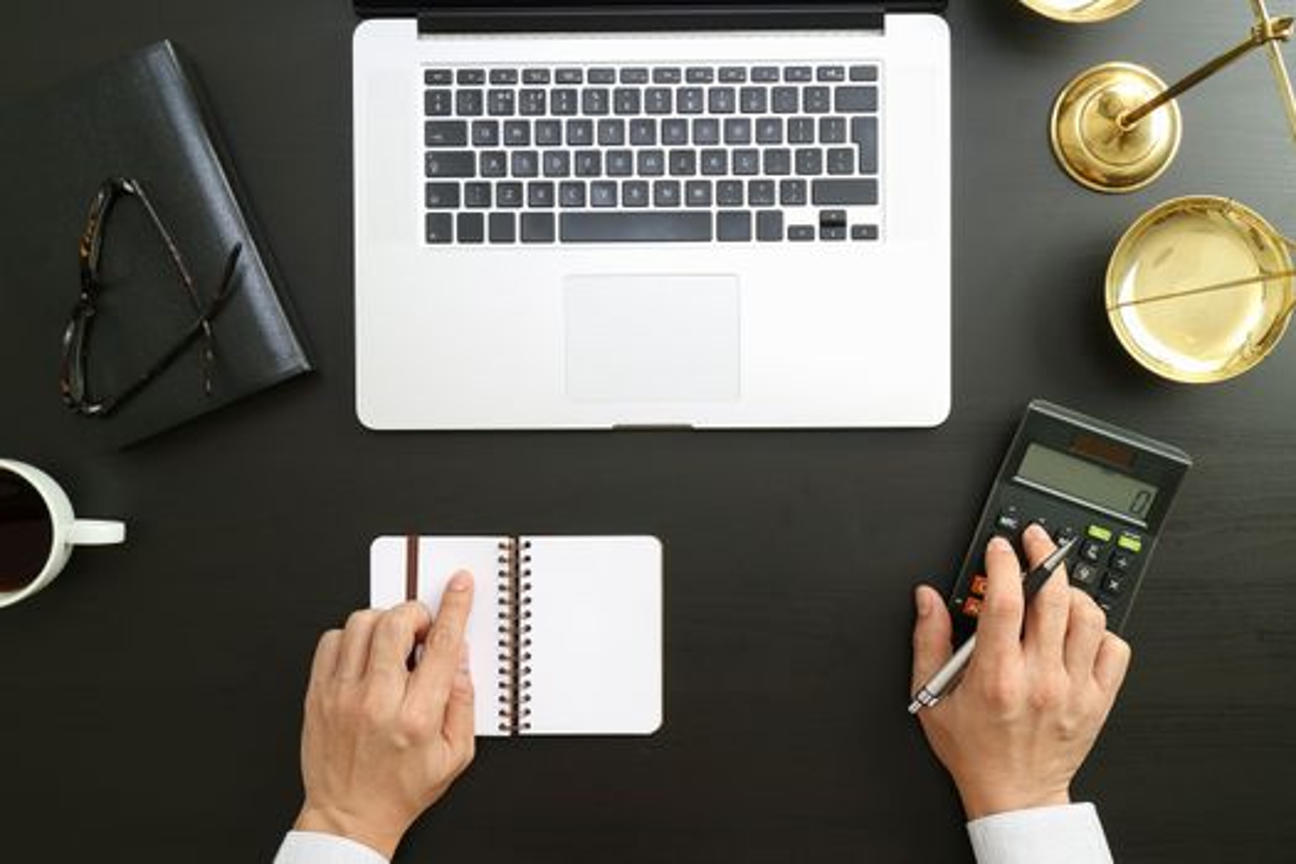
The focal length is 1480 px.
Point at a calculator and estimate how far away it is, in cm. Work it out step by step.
Location: (1077, 504)
Edges: (951, 596), (1168, 445)
Apparent size = √((1168 − 951)² + (596 − 445)²) = 264 px
True size ≈ 15.8 cm
Depth = focal length × true size / apparent size = 1480 × 15.8 / 264 = 88.6 cm
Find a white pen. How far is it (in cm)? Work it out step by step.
Location: (971, 643)
Edges: (909, 712), (1075, 539)
Apparent size = √((1075 − 909)² + (712 − 539)²) = 240 px
True size ≈ 14.1 cm
Depth = focal length × true size / apparent size = 1480 × 14.1 / 240 = 87.0 cm
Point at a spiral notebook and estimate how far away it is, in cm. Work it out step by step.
Location: (546, 625)
Edges: (373, 544), (660, 682)
Apparent size = √((660 − 373)² + (682 − 544)²) = 318 px
True size ≈ 19.4 cm
Depth = focal length × true size / apparent size = 1480 × 19.4 / 318 = 90.3 cm
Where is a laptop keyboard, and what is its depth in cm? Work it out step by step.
Location: (652, 154)
Edges: (425, 159), (875, 149)
Apparent size = √((875 − 425)² + (159 − 149)²) = 450 px
True size ≈ 26.7 cm
Depth = focal length × true size / apparent size = 1480 × 26.7 / 450 = 87.8 cm
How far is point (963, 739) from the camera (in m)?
0.871
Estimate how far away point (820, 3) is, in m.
0.868
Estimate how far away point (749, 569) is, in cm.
90.6
